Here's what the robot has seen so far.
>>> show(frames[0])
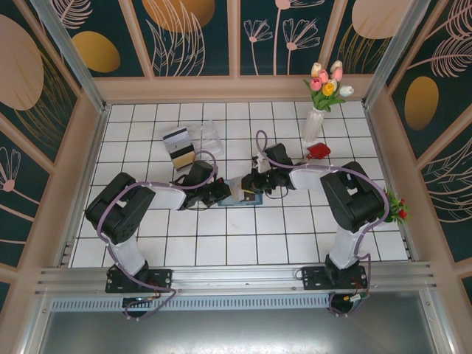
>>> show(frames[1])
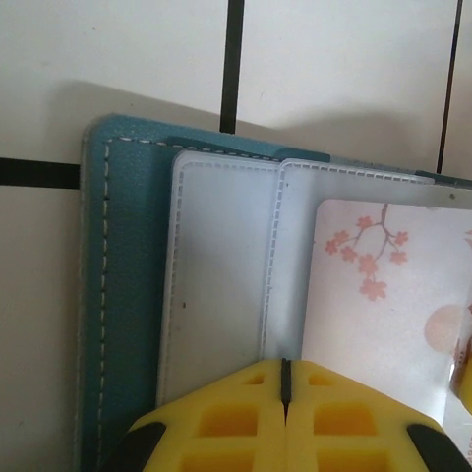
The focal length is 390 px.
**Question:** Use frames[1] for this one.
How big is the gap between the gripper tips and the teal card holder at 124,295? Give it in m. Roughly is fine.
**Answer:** about 0.05 meters

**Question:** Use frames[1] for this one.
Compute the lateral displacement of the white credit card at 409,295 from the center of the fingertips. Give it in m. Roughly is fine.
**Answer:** 0.03 meters to the right

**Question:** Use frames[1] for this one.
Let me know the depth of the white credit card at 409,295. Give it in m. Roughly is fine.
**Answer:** about 0.09 meters

